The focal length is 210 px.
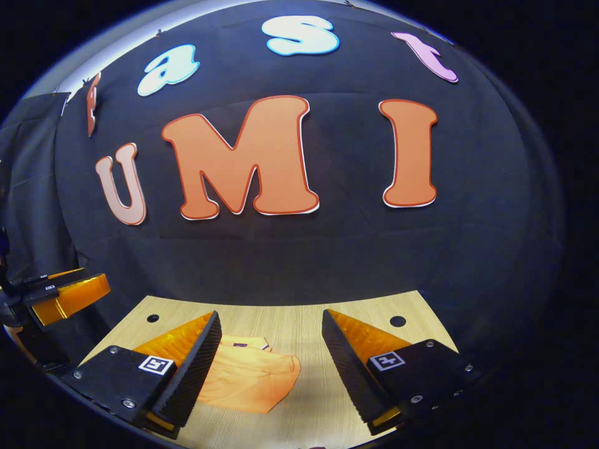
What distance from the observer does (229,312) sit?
1.945 feet

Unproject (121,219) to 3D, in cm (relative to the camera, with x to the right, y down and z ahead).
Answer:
(-59.8, -2.7, 48.1)

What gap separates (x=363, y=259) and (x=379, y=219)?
0.137m

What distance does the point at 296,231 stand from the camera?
490mm

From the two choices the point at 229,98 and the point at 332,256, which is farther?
the point at 332,256

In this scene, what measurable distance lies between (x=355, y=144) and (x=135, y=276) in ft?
2.926

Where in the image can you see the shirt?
[249,377]

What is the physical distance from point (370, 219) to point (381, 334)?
399mm

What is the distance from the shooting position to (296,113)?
1.194 ft

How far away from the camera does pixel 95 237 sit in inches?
16.86

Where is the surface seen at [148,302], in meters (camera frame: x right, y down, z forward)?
(-0.615, 0.375, 0.598)

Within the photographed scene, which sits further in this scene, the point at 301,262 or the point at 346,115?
the point at 301,262

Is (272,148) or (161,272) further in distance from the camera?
(161,272)

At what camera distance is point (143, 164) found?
0.405m

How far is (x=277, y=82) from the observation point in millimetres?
335

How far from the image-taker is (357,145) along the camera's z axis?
392mm

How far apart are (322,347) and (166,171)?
2.201 ft

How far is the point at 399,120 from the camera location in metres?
0.355
